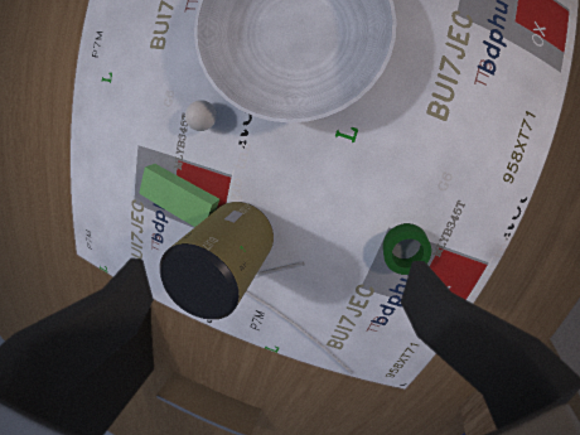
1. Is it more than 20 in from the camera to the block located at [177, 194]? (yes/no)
no
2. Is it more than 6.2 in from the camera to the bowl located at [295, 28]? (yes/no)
yes
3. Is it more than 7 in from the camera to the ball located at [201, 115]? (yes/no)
yes
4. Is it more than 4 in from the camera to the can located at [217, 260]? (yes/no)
yes
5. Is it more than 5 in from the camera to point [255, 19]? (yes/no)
yes
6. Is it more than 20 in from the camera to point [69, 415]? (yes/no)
yes
